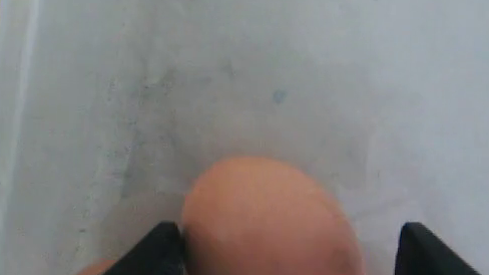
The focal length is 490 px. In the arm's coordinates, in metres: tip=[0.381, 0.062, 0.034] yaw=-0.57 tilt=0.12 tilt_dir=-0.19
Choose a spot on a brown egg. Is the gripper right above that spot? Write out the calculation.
Brown egg: at (273, 260)
Spot straight below the gripper: (293, 257)
Gap right in the image ≈ -0.006 m
Gap up in the image ≈ 0.006 m
Image right, in the arm's axes = (cos(yaw), sin(yaw)) = (cos(-0.57), sin(-0.57)) = (0.842, -0.540)
Image up, in the arm's axes = (-sin(yaw), cos(yaw)) = (0.540, 0.842)
Move = gap right × image right + gap up × image up = -0.006 × (0.842, -0.540) + 0.006 × (0.540, 0.842) = (-0.002, 0.008) m
Goal = tip + move = (0.381, 0.062) + (-0.002, 0.008) = (0.379, 0.070) m
Length of the move = √((-0.002)² + 0.008²) = 0.008 m
Lined up (within 0.02 m)? 0.008 < 0.02, so yes
